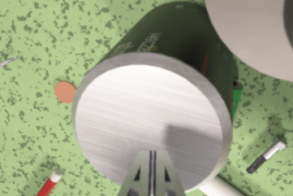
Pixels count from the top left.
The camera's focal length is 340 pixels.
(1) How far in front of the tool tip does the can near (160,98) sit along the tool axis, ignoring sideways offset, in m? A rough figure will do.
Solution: Around 0.02m.
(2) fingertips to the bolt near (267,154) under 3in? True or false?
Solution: False.
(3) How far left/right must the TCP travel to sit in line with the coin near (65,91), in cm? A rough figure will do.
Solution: Left: 8cm.
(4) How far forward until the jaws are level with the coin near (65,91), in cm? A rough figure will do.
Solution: Around 14cm.
